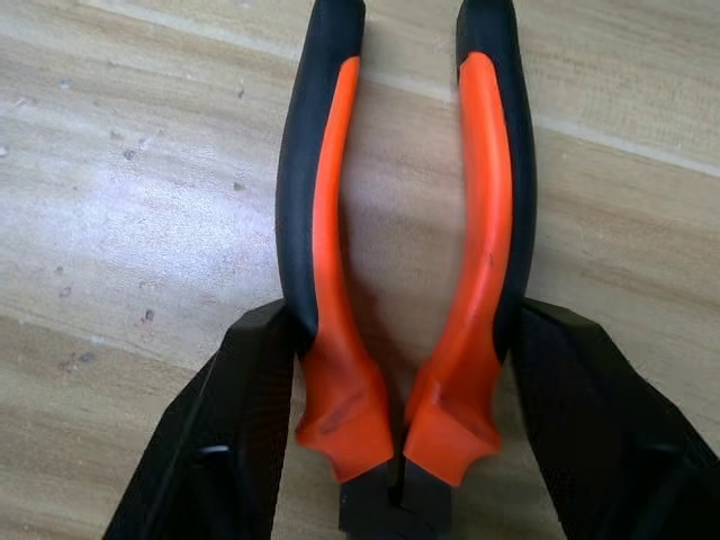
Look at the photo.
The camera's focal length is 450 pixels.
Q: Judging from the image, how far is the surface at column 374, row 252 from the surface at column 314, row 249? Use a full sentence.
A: The Euclidean distance from the surface at column 374, row 252 to the surface at column 314, row 249 measures 24 mm.
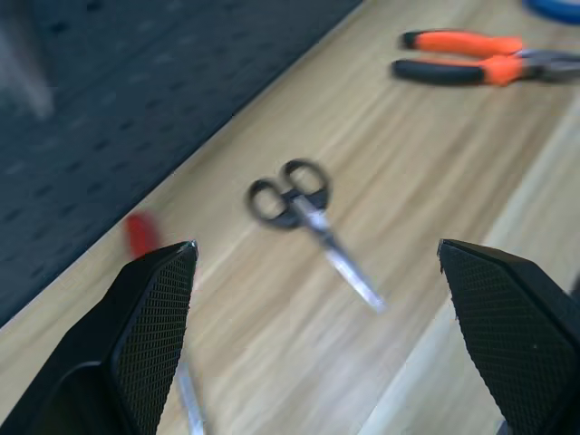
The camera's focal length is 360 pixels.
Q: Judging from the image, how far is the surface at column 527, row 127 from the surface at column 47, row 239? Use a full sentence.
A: The Euclidean distance from the surface at column 527, row 127 to the surface at column 47, row 239 measures 378 mm.
